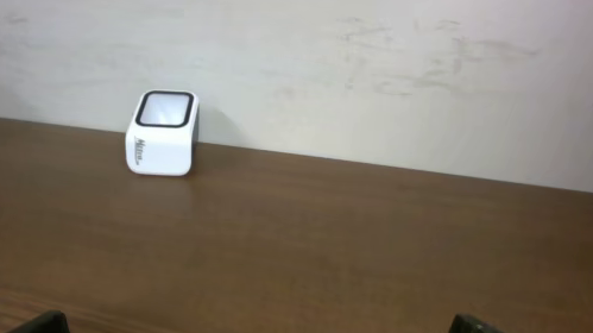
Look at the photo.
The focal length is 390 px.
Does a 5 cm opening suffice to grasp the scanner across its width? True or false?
False
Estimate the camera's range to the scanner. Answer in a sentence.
The scanner appears at a camera distance of 52.5 cm.
